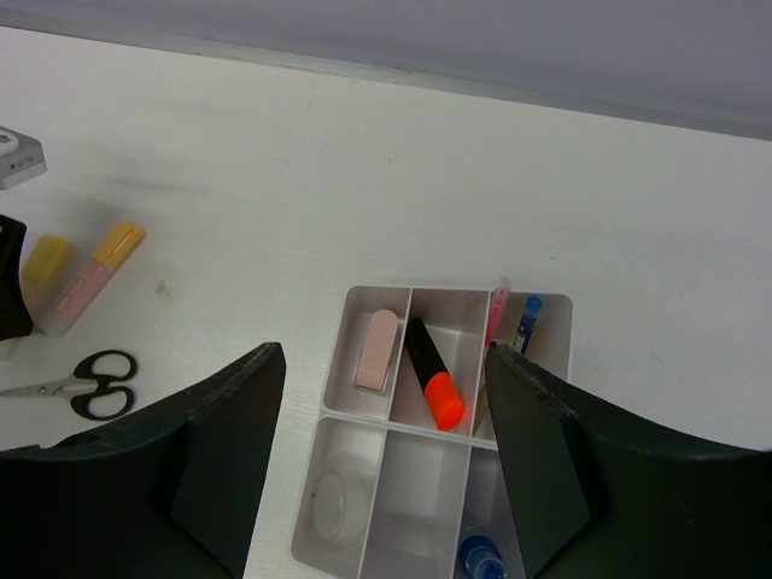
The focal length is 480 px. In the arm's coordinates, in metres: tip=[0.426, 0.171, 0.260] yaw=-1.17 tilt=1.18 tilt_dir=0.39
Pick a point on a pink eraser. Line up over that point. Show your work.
Pink eraser: at (381, 332)
Where the gripper would land: (381, 410)
Gap right in the image ~ 0.001 m
Gap up in the image ~ 0.056 m
Image right, in the arm's axes = (cos(yaw), sin(yaw)) = (cos(-1.17), sin(-1.17)) = (0.390, -0.921)
Image up, in the arm's axes = (-sin(yaw), cos(yaw)) = (0.921, 0.390)
Move = gap right * image right + gap up * image up = 0.001 * (0.390, -0.921) + 0.056 * (0.921, 0.390) = (0.052, 0.021) m
New position = tip + move = (0.426, 0.171) + (0.052, 0.021) = (0.478, 0.192) m
Length of the move = sqrt(0.052**2 + 0.021**2) = 0.056 m
Lined up before the move (within 0.02 m)? 0.056 >= 0.02, so no
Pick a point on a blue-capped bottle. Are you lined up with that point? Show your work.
Blue-capped bottle: at (480, 561)
Where the gripper would land: (381, 410)
Gap right in the image ~ 0.056 m
Gap up in the image ~ -0.090 m
Image right, in the arm's axes = (cos(yaw), sin(yaw)) = (cos(-1.17), sin(-1.17)) = (0.390, -0.921)
Image up, in the arm's axes = (-sin(yaw), cos(yaw)) = (0.921, 0.390)
Move = gap right * image right + gap up * image up = 0.056 * (0.390, -0.921) + (-0.090) * (0.921, 0.390) = (-0.061, -0.087) m
New position = tip + move = (0.426, 0.171) + (-0.061, -0.087) = (0.365, 0.084) m
Length of the move = sqrt((-0.061)**2 + (-0.087)**2) = 0.106 m
Lined up (within 0.02 m)? 0.106 >= 0.02, so no
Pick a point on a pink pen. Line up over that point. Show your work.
Pink pen: at (502, 292)
Where the gripper would land: (381, 410)
Gap right in the image ~ 0.076 m
Gap up in the image ~ 0.064 m
Image right, in the arm's axes = (cos(yaw), sin(yaw)) = (cos(-1.17), sin(-1.17)) = (0.390, -0.921)
Image up, in the arm's axes = (-sin(yaw), cos(yaw)) = (0.921, 0.390)
Move = gap right * image right + gap up * image up = 0.076 * (0.390, -0.921) + 0.064 * (0.921, 0.390) = (0.089, -0.045) m
New position = tip + move = (0.426, 0.171) + (0.089, -0.045) = (0.515, 0.126) m
Length of the move = sqrt(0.089**2 + (-0.045)**2) = 0.100 m
Lined up before the move (within 0.02 m)? 0.100 >= 0.02, so no
